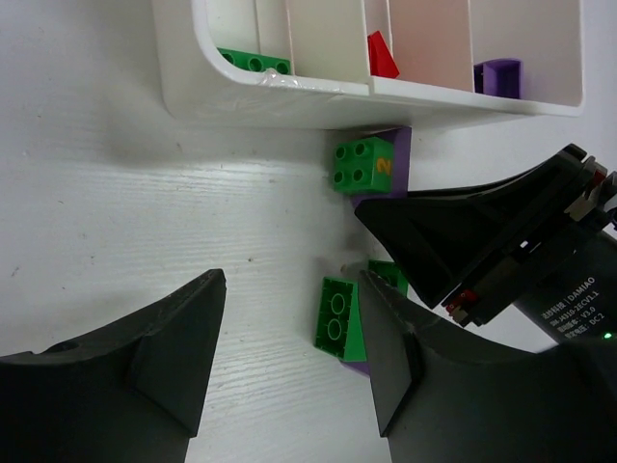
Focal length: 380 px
- Quick one: left or right to back the gripper off from the loose green brick located at (337, 318)?
- Left
- In this photo, is the gripper on the right or the left side of the stored green brick located at (253, 63)?
- Right
- To head to the stored green brick located at (253, 63), should the loose green brick located at (337, 318) move down or up in the image?
- Up
